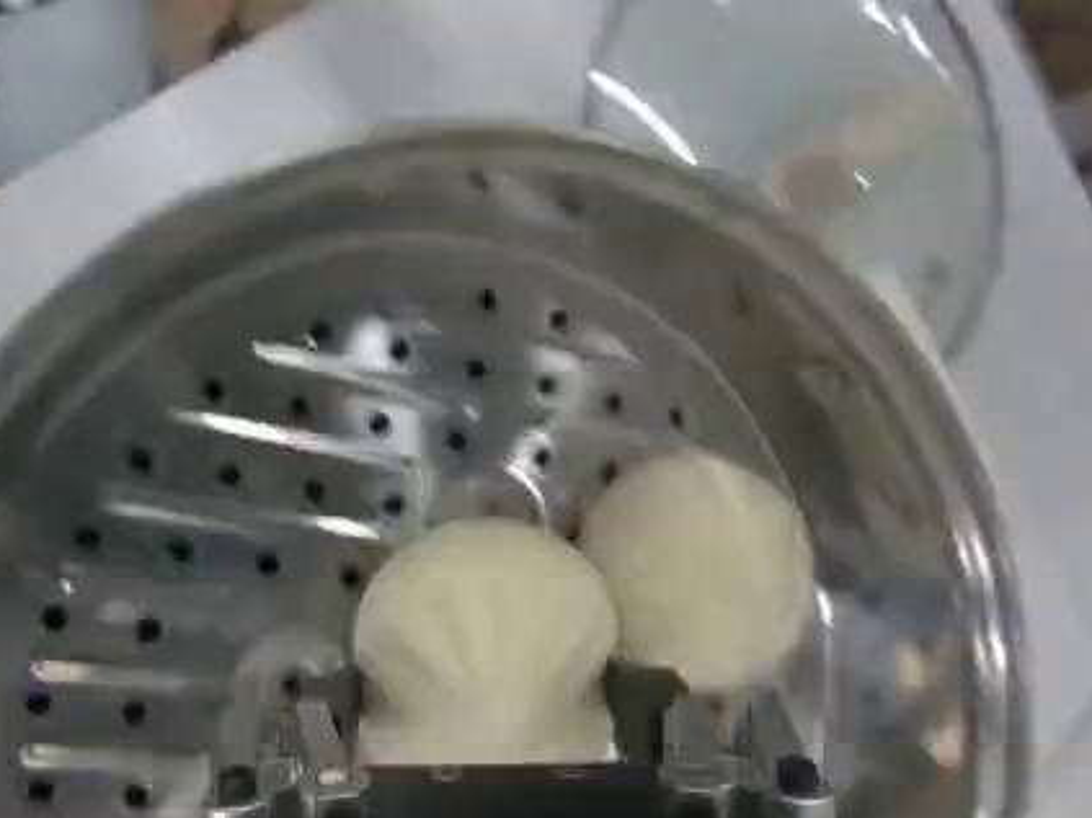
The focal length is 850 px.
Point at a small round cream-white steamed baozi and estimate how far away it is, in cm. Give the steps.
Pixel: (695, 538)
Edge pixels: (660, 457), (750, 682)
Apparent span = √((750 - 660)² + (682 - 457)²) = 242 px
True span ≈ 7.0 cm
Depth = focal length × true span / apparent span = 850 × 7.0 / 242 = 24.6 cm
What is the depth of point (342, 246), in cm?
23.9
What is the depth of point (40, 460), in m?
0.215
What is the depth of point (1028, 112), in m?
0.547
